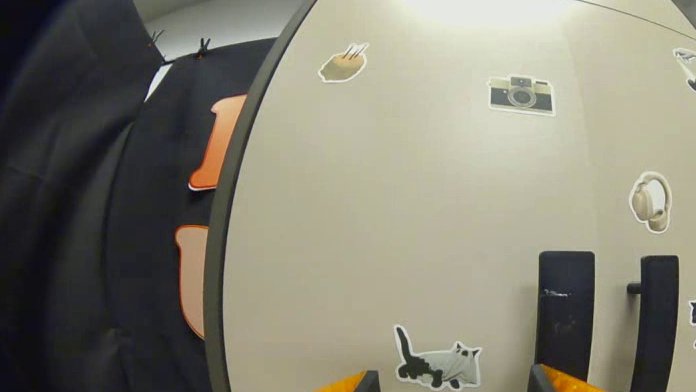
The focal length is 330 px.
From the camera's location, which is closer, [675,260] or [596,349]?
[675,260]

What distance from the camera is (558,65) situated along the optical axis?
21.3cm

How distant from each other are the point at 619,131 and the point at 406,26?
0.220 meters

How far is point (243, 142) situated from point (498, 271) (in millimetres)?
225

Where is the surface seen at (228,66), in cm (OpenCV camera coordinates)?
(-45.2, -50.2, 98.4)

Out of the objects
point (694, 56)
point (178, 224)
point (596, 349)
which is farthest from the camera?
point (178, 224)

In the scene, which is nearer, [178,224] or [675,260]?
[675,260]

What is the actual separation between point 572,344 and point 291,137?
0.247 metres

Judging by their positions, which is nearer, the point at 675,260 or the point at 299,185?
the point at 675,260

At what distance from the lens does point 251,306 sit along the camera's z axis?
0.213m

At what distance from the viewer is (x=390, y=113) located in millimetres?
233

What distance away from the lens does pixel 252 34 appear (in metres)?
1.059

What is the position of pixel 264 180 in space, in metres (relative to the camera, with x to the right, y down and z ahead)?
(-0.065, -0.014, 0.241)

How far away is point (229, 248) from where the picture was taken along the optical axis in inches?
9.09

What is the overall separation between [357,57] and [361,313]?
0.234 metres

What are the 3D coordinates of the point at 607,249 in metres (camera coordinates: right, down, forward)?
(0.168, 0.038, 0.156)

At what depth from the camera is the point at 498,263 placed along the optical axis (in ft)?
0.581

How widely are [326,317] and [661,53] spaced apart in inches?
17.26

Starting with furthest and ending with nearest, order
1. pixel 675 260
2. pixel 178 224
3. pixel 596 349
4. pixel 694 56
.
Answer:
pixel 178 224, pixel 694 56, pixel 596 349, pixel 675 260

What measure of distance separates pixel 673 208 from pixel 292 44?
0.383m

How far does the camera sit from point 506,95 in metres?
0.215

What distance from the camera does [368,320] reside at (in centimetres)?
18.9

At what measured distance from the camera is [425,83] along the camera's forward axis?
236 mm
